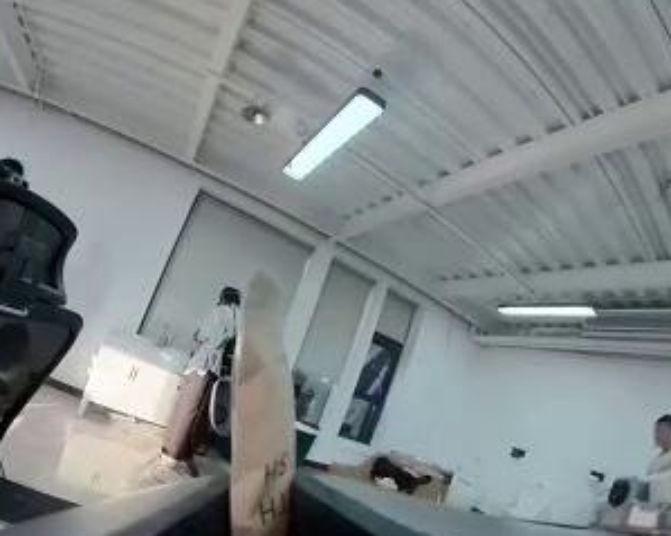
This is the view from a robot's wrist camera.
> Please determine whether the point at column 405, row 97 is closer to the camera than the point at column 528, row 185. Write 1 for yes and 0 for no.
1
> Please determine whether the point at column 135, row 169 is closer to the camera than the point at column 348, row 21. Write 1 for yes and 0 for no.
0
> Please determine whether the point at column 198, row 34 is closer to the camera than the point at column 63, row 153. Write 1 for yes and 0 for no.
1
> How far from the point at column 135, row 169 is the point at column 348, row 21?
8.6 ft
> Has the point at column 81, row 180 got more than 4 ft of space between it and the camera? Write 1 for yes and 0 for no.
1
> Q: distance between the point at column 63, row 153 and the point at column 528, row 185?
14.0 ft
